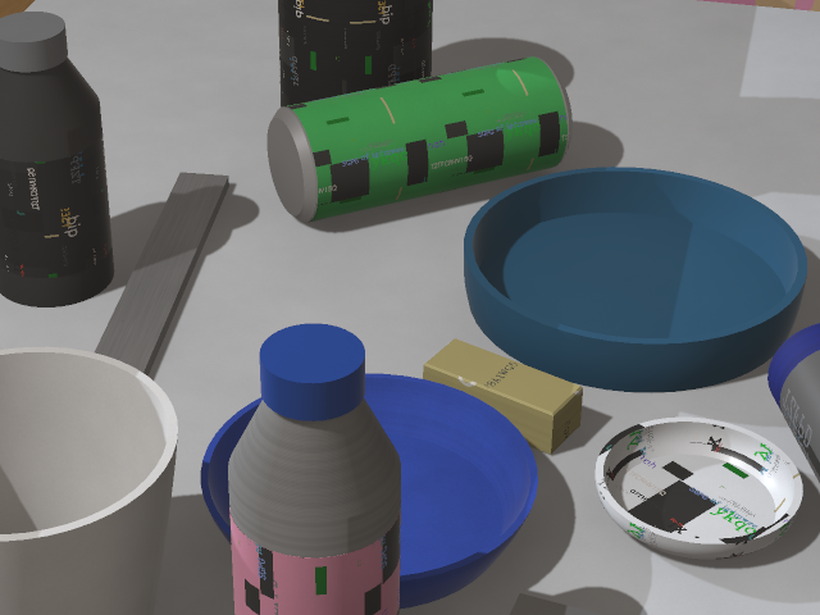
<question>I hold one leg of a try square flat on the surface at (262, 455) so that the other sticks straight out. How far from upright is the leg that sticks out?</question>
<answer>~65 degrees</answer>
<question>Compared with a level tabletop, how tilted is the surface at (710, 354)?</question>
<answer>~87 degrees</answer>
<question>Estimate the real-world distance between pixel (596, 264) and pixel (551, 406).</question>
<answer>~129 mm</answer>
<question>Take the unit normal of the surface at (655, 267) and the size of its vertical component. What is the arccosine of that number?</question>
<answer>~0 degrees</answer>
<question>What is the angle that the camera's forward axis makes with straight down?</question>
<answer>~57 degrees</answer>
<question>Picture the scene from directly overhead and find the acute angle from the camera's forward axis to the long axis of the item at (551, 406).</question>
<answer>~57 degrees</answer>
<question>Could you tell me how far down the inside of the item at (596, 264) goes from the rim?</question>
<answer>~20 mm</answer>
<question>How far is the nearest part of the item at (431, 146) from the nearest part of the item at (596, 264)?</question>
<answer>~25 mm</answer>
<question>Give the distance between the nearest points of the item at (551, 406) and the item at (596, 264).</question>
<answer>~20 mm</answer>
